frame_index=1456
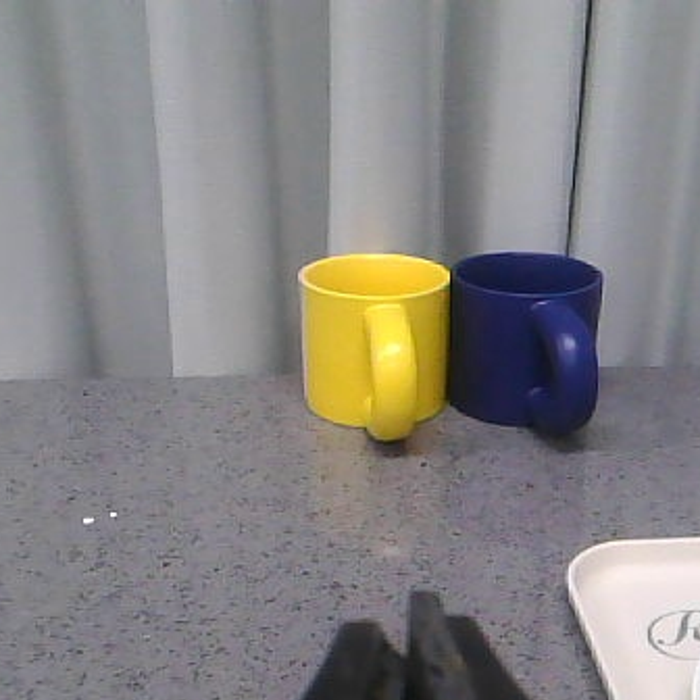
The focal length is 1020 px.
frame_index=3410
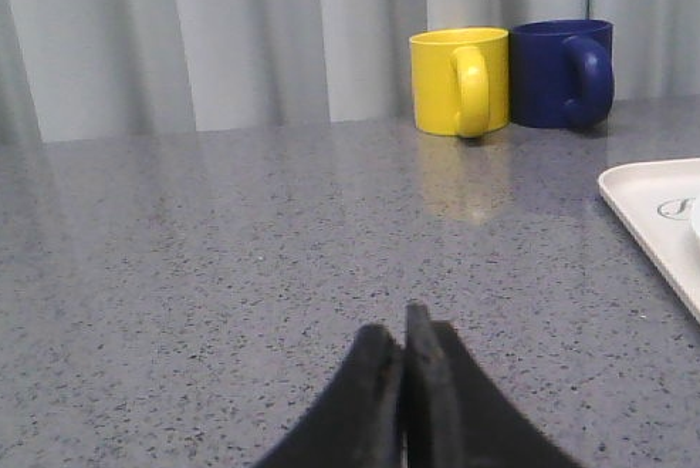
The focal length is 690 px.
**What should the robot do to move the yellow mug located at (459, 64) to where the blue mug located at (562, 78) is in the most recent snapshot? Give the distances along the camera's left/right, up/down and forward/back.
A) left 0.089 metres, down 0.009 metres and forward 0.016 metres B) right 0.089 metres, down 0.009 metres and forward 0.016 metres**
B)

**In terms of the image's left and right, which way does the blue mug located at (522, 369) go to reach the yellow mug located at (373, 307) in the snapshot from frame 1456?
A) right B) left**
B)

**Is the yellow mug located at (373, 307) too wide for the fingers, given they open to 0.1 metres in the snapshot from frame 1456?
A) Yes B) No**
B)

